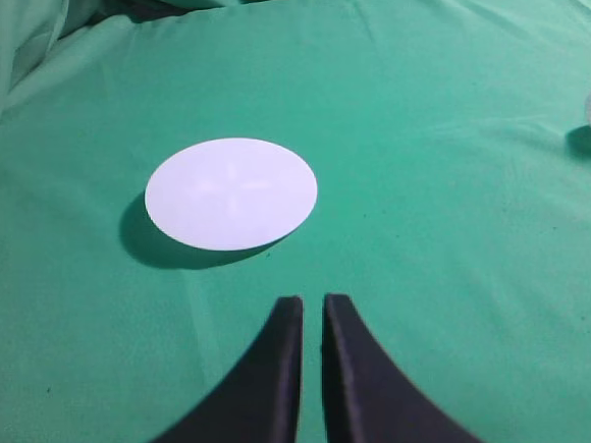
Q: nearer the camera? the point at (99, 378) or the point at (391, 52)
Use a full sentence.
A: Between the point at (99, 378) and the point at (391, 52), the one that comes first in depth is the point at (99, 378).
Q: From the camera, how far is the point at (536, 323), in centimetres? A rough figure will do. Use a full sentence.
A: The photo places the point at (536, 323) at a depth of 25 cm.
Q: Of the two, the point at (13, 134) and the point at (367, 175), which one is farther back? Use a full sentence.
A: Out of the point at (13, 134) and the point at (367, 175), the one further from the camera is the point at (13, 134).
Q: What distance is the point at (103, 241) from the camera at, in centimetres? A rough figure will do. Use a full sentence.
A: The point at (103, 241) appears at a camera distance of 34 cm.
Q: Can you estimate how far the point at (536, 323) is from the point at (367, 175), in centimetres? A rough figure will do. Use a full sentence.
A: Between the point at (367, 175) and the point at (536, 323), the distance is 15 cm.
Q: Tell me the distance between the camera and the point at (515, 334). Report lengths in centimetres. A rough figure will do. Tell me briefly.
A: The point at (515, 334) sits 25 cm from the camera.
